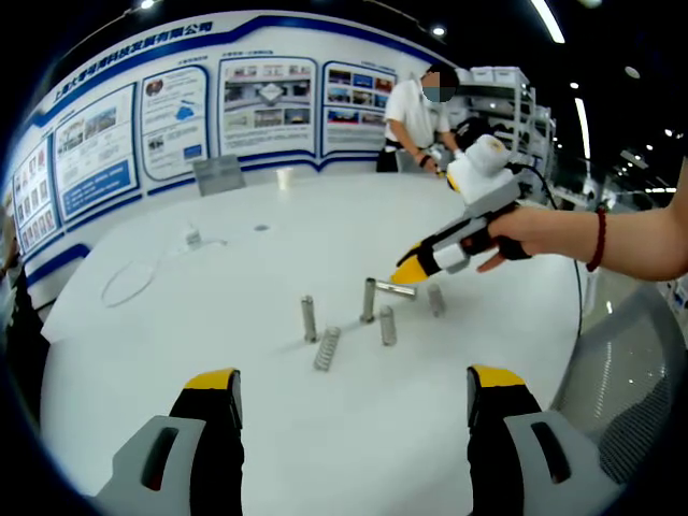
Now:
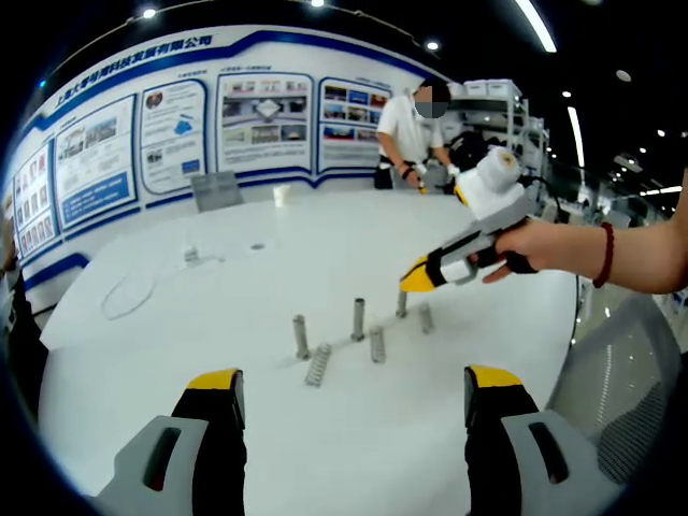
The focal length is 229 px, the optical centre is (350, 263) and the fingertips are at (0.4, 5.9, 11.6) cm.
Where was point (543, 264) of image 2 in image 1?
[537, 250]
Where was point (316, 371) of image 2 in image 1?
[324, 355]
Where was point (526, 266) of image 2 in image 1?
[520, 252]
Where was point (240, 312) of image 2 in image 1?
[244, 295]
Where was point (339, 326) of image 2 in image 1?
[348, 307]
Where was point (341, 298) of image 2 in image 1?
[347, 279]
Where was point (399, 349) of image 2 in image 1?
[409, 332]
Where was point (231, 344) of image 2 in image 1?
[235, 330]
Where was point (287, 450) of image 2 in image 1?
[294, 440]
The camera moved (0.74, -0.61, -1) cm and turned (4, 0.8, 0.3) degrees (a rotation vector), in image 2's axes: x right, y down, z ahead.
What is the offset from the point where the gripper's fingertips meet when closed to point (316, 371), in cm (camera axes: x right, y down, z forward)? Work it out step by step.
In image 1: (324, 355)
Lens distortion: small
Corrected for the turn = (324, 355) rotated by (-4, -0.8, -0.3) degrees = (320, 374)
Parallax in x = 320 - 316 = 4 px, too small to triangulate
Estimated depth ≈ 22.6 cm
Right of the camera ≈ -3.7 cm
Down from the camera ≈ 11.7 cm
Offset = (right, down, depth) - fingertips = (-3.7, 11.7, 22.6) - (0.4, 5.9, 11.6) = (-4.1, 5.8, 11.0) cm
Is that point where the fingertips would close? no
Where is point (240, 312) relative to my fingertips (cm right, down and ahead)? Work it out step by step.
In image 1: (244, 295)
Lens distortion: small
Corrected for the turn = (244, 295) rotated by (-4, -0.8, -0.3) degrees = (239, 312)
Parallax in x = 239 - 240 = -1 px, too small to triangulate
Estimated depth ≈ 30.9 cm
Right of the camera ≈ -16.4 cm
Down from the camera ≈ 7.3 cm
Offset = (right, down, depth) - fingertips = (-16.4, 7.3, 30.9) - (0.4, 5.9, 11.6) = (-16.8, 1.4, 19.3) cm
Is that point where the fingertips would close? no
